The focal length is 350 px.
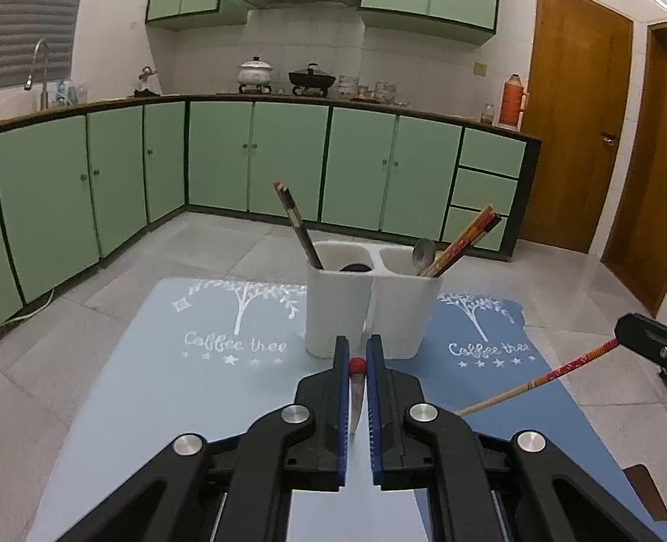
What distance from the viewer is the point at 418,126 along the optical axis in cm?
171.7

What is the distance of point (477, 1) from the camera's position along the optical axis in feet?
4.542

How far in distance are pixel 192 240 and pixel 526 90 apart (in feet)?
7.837

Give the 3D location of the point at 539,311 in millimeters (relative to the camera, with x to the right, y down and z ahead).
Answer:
(1017, 211, 1506)

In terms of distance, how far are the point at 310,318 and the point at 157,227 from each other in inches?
75.06

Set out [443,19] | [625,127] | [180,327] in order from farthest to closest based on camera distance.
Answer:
[625,127], [443,19], [180,327]

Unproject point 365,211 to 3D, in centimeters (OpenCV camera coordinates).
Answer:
(18.4, -34.7, 200.9)

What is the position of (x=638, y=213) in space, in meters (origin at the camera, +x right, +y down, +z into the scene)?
(2.345, -0.422, 1.894)

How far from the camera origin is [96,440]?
252 millimetres

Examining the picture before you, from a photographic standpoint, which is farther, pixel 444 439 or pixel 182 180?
pixel 182 180

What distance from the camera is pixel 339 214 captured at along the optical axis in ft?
6.727

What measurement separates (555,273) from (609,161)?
3.673 feet

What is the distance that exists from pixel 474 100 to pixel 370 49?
2.624 ft

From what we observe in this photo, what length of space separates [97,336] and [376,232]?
5.172 feet

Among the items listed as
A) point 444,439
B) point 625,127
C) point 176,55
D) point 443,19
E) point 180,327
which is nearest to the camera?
point 444,439

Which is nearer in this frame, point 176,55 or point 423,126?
point 423,126

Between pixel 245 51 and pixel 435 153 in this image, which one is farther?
pixel 245 51

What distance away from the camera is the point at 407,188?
6.214ft

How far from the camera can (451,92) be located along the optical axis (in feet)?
6.724

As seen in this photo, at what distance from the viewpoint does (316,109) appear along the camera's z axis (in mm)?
1785

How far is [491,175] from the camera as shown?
1.749 m

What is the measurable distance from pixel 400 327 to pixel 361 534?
0.234 m

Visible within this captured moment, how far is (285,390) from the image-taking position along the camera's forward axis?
35.9 cm
